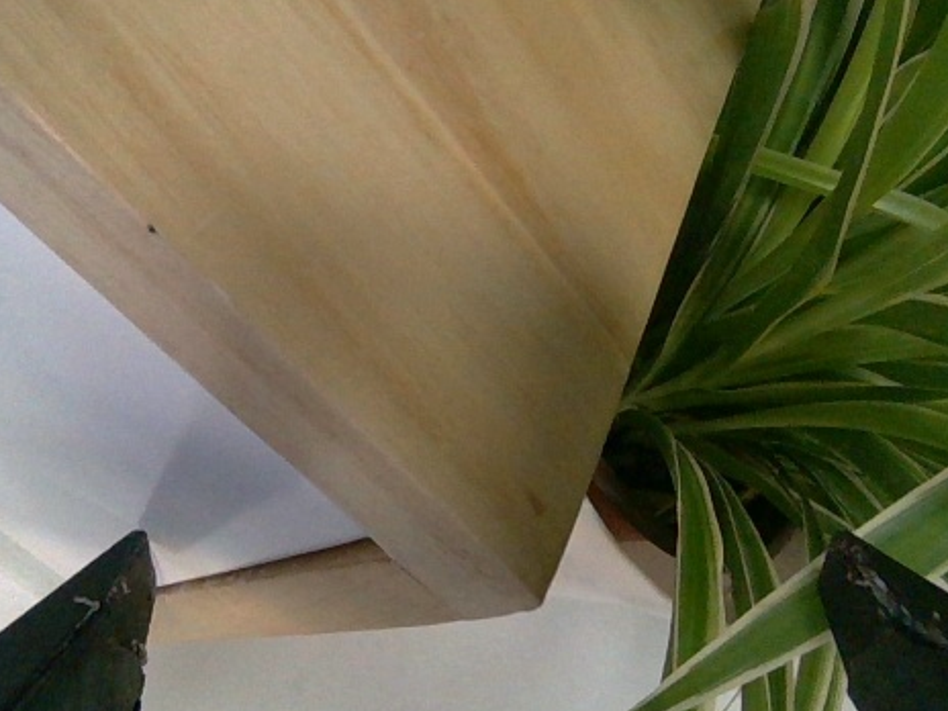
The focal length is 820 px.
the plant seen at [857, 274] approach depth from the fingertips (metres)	0.096
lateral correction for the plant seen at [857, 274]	right
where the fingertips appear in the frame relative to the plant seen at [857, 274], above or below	below
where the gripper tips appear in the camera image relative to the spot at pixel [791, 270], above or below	below
